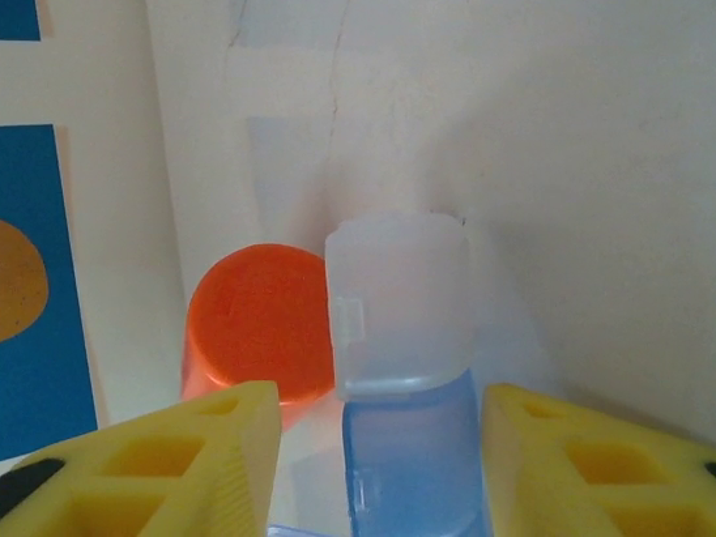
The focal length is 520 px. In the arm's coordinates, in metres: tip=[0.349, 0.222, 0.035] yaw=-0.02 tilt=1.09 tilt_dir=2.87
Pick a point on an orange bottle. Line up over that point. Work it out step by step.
Orange bottle: pixel (256, 322)
Where the gripper would land: (382, 406)
Gap right in the image ≈ -0.066 m
Gap up in the image ≈ -0.009 m (measured in the arm's xy plane; from this camera angle, the point appears above the landing spot)
Image right, in the arm's axes = (cos(yaw), sin(yaw)) = (cos(-0.02), sin(-0.02)) = (1.000, -0.020)
Image up, in the arm's axes = (-sin(yaw), cos(yaw)) = (0.020, 1.000)
Move = gap right × image right + gap up × image up = -0.066 × (1.000, -0.020) + (-0.009) × (0.020, 1.000) = (-0.066, -0.008) m
Target = tip + move = (0.349, 0.222) + (-0.066, -0.008) = (0.283, 0.214) m
Distance to move = √((-0.066)² + (-0.008)²) = 0.066 m
Lined up already (within 0.02 m)? 0.066 ≥ 0.02, so no
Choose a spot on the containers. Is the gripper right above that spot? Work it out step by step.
Containers: pixel (399, 303)
Where the gripper would land: (382, 406)
Gap right in the image ≈ -0.002 m
Gap up in the image ≈ 0.019 m
Image right, in the arm's axes = (cos(yaw), sin(yaw)) = (cos(-0.02), sin(-0.02)) = (1.000, -0.020)
Image up, in the arm's axes = (-sin(yaw), cos(yaw)) = (0.020, 1.000)
Move = gap right × image right + gap up × image up = -0.002 × (1.000, -0.020) + 0.019 × (0.020, 1.000) = (-0.002, 0.019) m
Target = tip + move = (0.349, 0.222) + (-0.002, 0.019) = (0.347, 0.241) m
Distance to move = √((-0.002)² + 0.019²) = 0.019 m
Lined up (within 0.02 m)? 0.019 < 0.02, so yes
